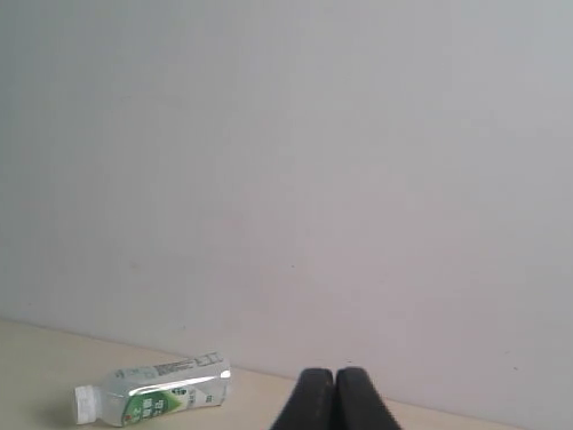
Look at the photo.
1. Would moving the small bottle at (133,395) left or right bring it to the horizontal centre of the image?
Right.
2. State which way the white cap at (87,393) must move sideways for it to be horizontally centred in the photo.
Right.
3. In terms of width, is the small bottle at (133,395) smaller than 3 cm?
No.
